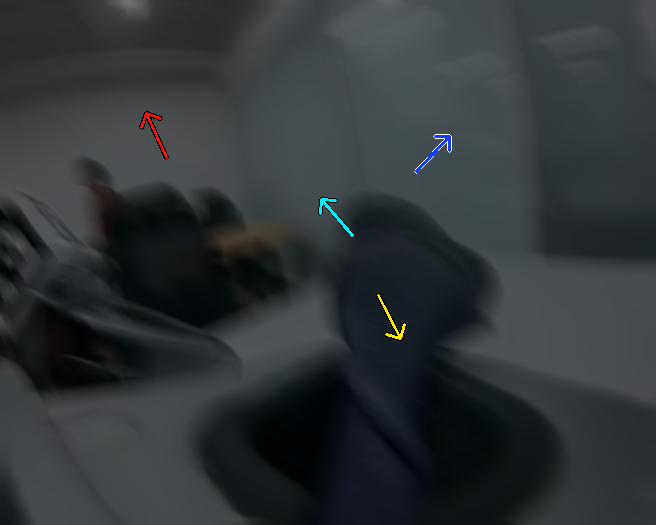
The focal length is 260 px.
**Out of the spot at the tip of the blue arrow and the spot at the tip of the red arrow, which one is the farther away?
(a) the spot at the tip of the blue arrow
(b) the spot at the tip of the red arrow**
b

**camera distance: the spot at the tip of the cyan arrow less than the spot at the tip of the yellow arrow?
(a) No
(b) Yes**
a

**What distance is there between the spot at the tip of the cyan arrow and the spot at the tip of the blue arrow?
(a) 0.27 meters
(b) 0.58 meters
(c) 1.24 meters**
c

